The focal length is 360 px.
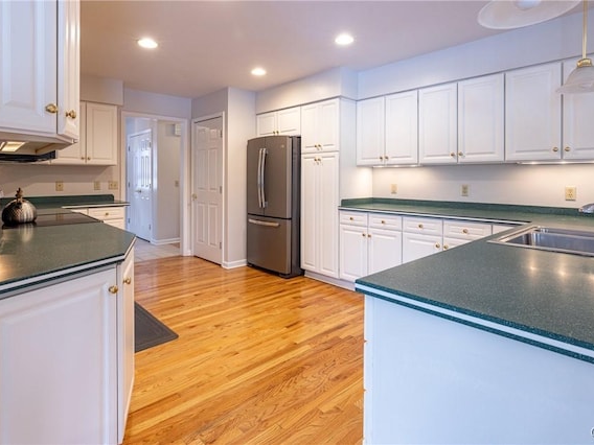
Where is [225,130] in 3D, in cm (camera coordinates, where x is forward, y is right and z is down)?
(475, -94, -122)

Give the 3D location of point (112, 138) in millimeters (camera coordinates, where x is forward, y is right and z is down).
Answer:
(4425, -2263, -1032)

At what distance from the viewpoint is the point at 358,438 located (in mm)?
1632

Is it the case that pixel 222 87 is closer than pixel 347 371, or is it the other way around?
pixel 347 371

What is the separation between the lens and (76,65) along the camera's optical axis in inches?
62.2

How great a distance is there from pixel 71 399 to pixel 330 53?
329 centimetres

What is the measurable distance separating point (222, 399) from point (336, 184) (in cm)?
253

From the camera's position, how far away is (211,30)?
9.71 feet

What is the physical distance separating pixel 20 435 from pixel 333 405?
4.32 ft

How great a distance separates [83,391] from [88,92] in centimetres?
399

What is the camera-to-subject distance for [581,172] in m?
2.85

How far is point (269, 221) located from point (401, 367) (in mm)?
3525

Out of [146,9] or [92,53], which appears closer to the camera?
[146,9]

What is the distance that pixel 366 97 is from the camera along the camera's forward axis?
390cm

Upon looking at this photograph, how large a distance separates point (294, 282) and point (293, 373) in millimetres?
1998

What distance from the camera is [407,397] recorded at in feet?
3.35

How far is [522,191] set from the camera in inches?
124

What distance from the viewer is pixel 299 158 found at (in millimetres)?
4265

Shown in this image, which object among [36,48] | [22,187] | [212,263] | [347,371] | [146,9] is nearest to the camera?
[36,48]

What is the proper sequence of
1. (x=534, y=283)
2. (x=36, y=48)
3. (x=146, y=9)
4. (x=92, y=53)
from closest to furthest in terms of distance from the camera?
(x=534, y=283), (x=36, y=48), (x=146, y=9), (x=92, y=53)

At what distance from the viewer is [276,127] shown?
4.56 meters

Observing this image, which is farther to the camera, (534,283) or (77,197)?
(77,197)

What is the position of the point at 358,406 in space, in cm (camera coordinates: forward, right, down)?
(186, 32, 95)
